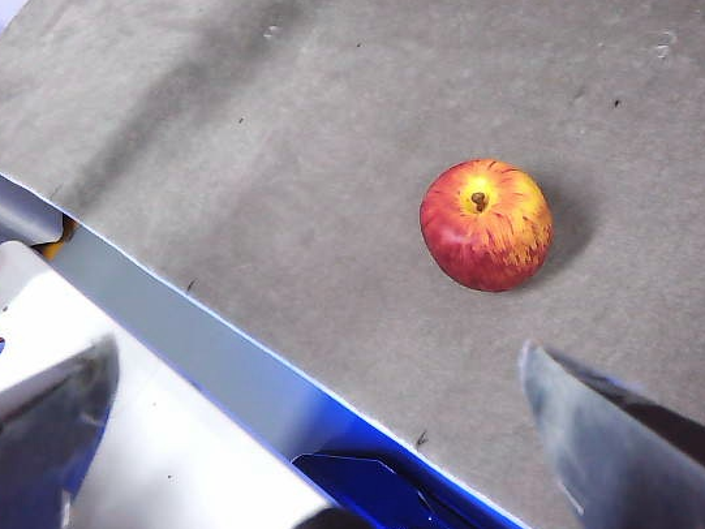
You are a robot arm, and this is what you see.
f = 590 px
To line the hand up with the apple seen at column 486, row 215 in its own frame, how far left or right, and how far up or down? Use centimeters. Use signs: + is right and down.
9, 3
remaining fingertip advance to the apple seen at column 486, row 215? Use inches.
7
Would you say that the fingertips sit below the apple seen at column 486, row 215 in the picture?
yes
